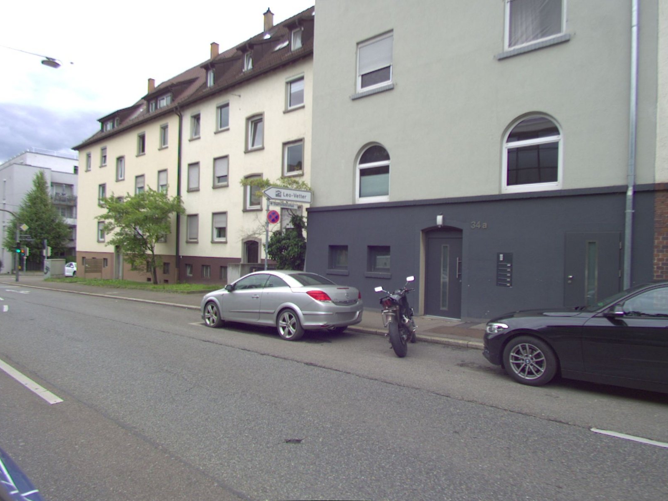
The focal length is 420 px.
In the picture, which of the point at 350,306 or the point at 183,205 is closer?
the point at 350,306

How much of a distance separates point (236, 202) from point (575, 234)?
1621cm

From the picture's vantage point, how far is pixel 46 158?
53.8m

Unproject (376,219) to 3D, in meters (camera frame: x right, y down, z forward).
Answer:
(1.23, -0.86, 11.98)

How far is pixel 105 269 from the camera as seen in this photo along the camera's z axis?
32074 mm

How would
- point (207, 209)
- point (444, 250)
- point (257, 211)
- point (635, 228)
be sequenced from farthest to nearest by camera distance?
point (207, 209) → point (257, 211) → point (444, 250) → point (635, 228)

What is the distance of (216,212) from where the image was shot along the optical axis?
22382 millimetres

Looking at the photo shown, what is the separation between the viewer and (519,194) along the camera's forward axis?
30.8 feet

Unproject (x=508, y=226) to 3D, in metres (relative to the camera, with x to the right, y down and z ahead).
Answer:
(3.99, -0.53, 9.59)

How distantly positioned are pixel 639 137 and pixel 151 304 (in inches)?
615

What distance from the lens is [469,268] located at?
33.5ft

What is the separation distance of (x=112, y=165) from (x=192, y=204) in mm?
12042

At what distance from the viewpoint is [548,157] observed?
1354cm

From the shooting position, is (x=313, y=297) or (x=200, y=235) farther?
(x=200, y=235)

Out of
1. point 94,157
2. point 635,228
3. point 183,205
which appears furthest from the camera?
point 94,157

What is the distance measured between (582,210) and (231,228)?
16.5 m

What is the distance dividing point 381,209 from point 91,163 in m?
31.6

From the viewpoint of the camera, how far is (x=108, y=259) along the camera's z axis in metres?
31.6

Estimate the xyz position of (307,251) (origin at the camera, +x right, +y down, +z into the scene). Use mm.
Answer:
(-911, 33, 14479)

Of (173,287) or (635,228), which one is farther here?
(173,287)

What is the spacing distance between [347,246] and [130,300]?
34.5 feet

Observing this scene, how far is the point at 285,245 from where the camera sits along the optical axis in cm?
1444

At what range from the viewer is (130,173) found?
29.5m
